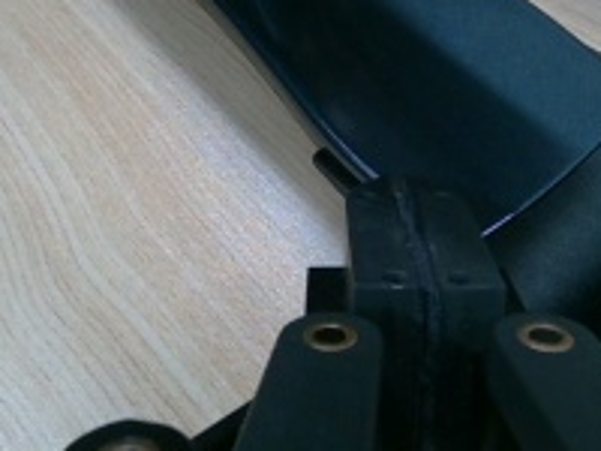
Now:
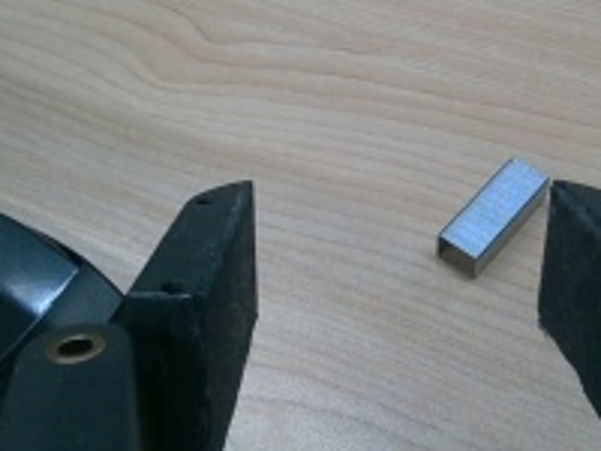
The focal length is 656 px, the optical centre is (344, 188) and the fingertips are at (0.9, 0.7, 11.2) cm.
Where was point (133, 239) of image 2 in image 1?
out of view
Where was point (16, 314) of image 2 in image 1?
[541, 138]
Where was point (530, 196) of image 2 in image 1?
out of view
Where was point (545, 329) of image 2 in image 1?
out of view
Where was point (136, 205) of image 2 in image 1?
out of view
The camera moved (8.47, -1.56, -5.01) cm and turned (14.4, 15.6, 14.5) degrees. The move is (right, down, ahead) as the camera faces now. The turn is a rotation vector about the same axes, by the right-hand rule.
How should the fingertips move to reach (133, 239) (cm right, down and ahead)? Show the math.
Same point in image 1: out of view, so can't triangulate
Depth by eye ≈ 19.2 cm
Right of the camera = (x - centre x) · depth / focal length = (133 - 344) · 19.2 / 656 = -6.2 cm
Down from the camera = (y - centre y) · depth / focal length = (239 - 188) · 19.2 / 656 = 1.5 cm
From the fingertips = (right, down, depth) - fingertips = (-6.2, 1.5, 19.2) - (0.9, 0.7, 11.2) = (-7.1, 0.8, 8.0) cm
Between the fingers? no
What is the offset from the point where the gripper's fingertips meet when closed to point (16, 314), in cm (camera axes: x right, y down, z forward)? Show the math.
Same point in image 1: (541, 138)
Lens distortion: small
Without the rotation = (541, 138) rotated by (-14.4, -15.6, -14.5) degrees = (361, 278)
Parallax in x = 361 - 16 = 345 px
Pixels from centre = 361 - 344 = 17 px
Depth = (focal length · move right - pixels from centre · move ahead) / parallax = (656 · 8.47 - 17 · (-5.01)) / 345 = (5556.32 - (-85.17)) / 345 = 5641.49 / 345 = 16.4 cm
Right of the camera = (x - centre x) · depth / focal length = (16 - 344) · 16.4 / 656 = -8.2 cm
Down from the camera = (y - centre y) · depth / focal length = (314 - 188) · 16.4 / 656 = 3.1 cm
From the fingertips = (right, down, depth) - fingertips = (-8.2, 3.1, 16.4) - (0.9, 0.7, 11.2) = (-9.1, 2.4, 5.2) cm
Between the fingers? no
